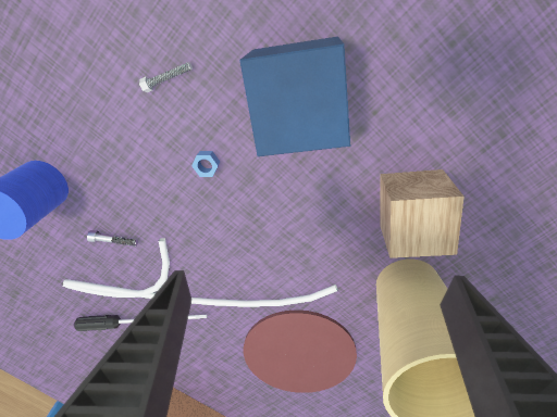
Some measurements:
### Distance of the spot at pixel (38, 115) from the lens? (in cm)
26.5 cm.

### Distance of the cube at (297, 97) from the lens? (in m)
0.195 m.

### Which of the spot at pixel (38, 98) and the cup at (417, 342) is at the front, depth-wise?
The cup at (417, 342).

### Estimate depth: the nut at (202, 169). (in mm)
269 mm.

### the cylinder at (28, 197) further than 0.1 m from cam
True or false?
True.

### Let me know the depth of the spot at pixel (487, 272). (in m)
0.296 m.

